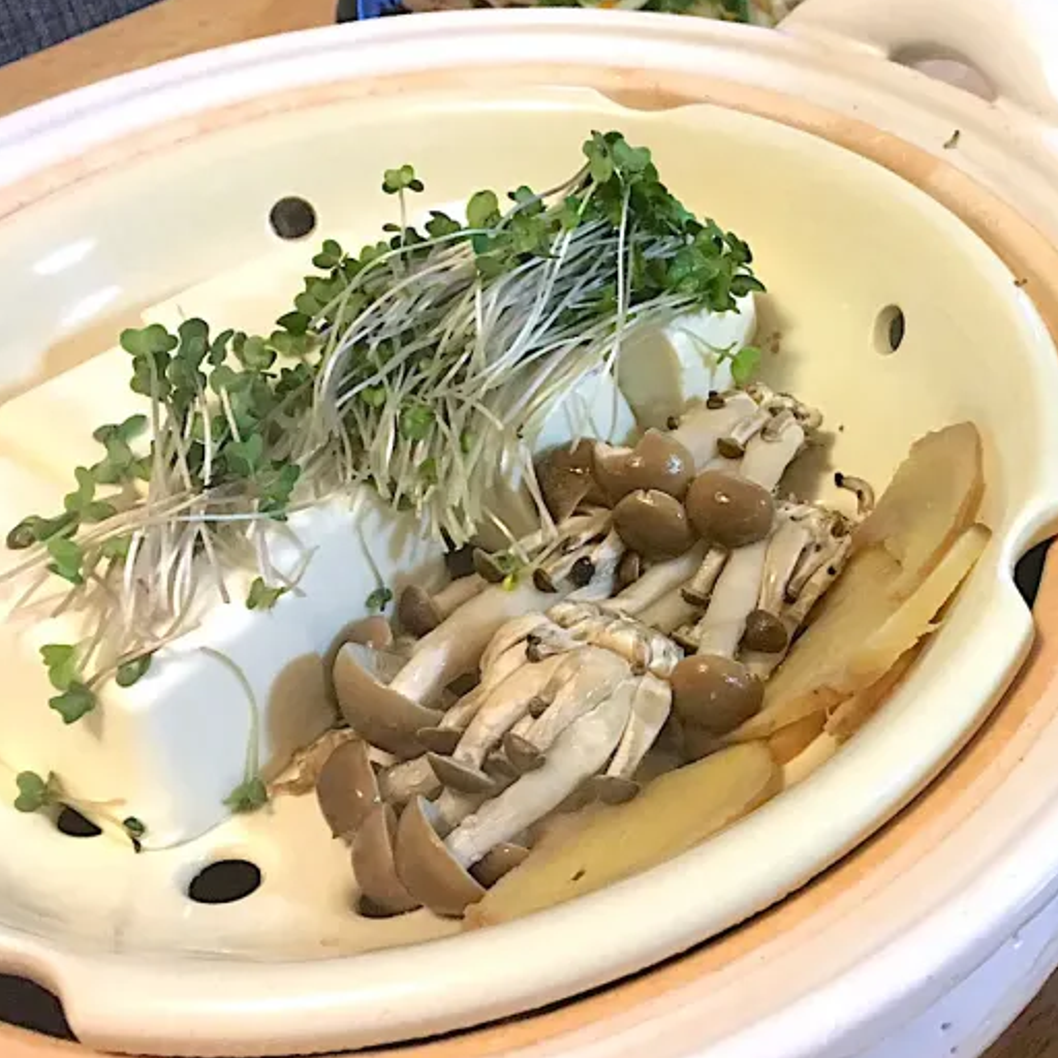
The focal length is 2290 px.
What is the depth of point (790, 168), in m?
0.615
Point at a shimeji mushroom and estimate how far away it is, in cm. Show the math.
Pixel: (422, 670)
Opposite edges: (348, 724), (534, 587)
Size in pixels = sqrt((534 - 348)^2 + (724 - 587)^2) = 231 px
True size: about 5.4 cm
Distance from the camera = focal length * true size / size in pixels = 2290 * 5.4 / 231 = 53.5 cm
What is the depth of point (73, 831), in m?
0.530
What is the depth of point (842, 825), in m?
0.460
